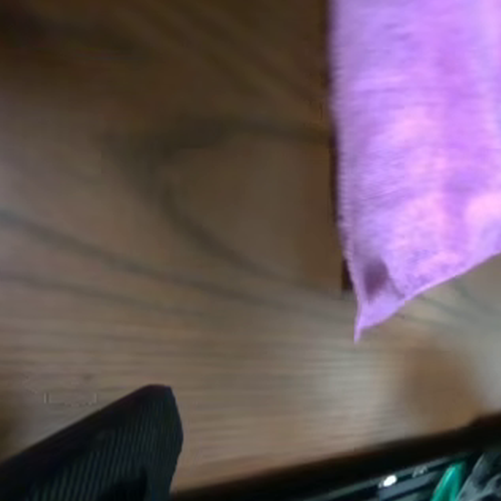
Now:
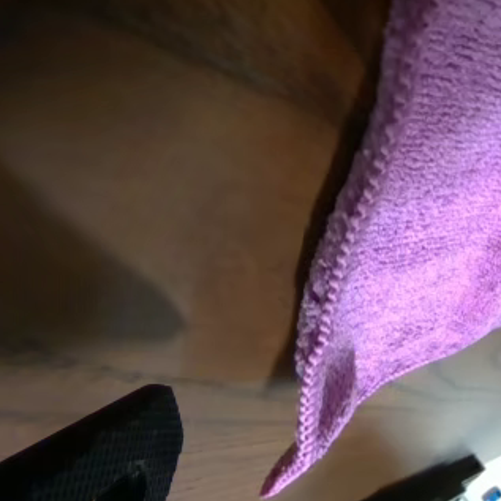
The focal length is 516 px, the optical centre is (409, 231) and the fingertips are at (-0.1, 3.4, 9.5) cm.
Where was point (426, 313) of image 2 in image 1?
[425, 240]
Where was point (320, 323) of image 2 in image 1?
[347, 244]
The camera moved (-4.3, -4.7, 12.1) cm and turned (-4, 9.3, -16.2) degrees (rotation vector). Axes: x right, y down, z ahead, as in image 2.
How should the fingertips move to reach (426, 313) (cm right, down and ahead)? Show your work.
Same point in image 1: (425, 240)
Lens distortion: small
With the camera's turn undone = (425, 240) rotated by (4, -9.3, 16.2) degrees = (344, 197)
Disparity in y = 197 − 313 = -116 px
Pixels from centre = 197 − 231 = -34 px
Depth = (focal length × move down − pixels from centre × move ahead) / disparity = (516 × (-4.7) − (-34) × 12.1) / (-116) = (-2425.2 − (-411.4)) / (-116) = -2013.8 / (-116) = 17.4 cm
Right of the camera = (x − centre x) × depth / focal length = (426 − 409) × 17.4 / 516 = 0.6 cm
Down from the camera = (y − centre y) × depth / focal length = (313 − 231) × 17.4 / 516 = 2.8 cm
From the fingertips = (right, down, depth) − fingertips = (0.6, 2.8, 17.4) − (-0.1, 3.4, 9.5) = (0.7, -0.6, 7.9) cm
Between the fingers? no
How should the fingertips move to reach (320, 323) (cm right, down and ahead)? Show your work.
Same point in image 1: (347, 244)
Lens distortion: small
With the camera's turn undone = (347, 244) rotated by (4, -9.3, 16.2) degrees = (264, 178)
Disparity in y = 178 − 323 = -145 px
Pixels from centre = 178 − 231 = -53 px
Depth = (focal length × move down − pixels from centre × move ahead) / disparity = (516 × (-4.7) − (-53) × 12.1) / (-145) = (-2425.2 − (-641.3)) / (-145) = -1783.9 / (-145) = 12.3 cm
Right of the camera = (x − centre x) × depth / focal length = (320 − 409) × 12.3 / 516 = -2.1 cm
Down from the camera = (y − centre y) × depth / focal length = (323 − 231) × 12.3 / 516 = 2.2 cm
From the fingertips = (right, down, depth) − fingertips = (-2.1, 2.2, 12.3) − (-0.1, 3.4, 9.5) = (-2.0, -1.2, 2.8) cm
Between the fingers? no
